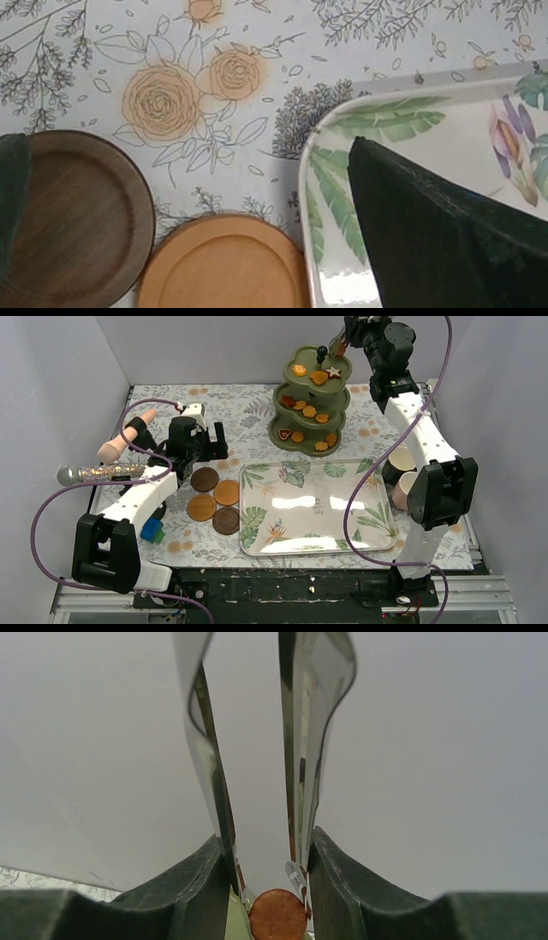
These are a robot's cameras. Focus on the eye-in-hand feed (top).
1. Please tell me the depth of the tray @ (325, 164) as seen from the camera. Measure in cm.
28.7
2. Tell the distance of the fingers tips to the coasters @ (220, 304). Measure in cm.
14.9
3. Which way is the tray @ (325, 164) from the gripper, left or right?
right
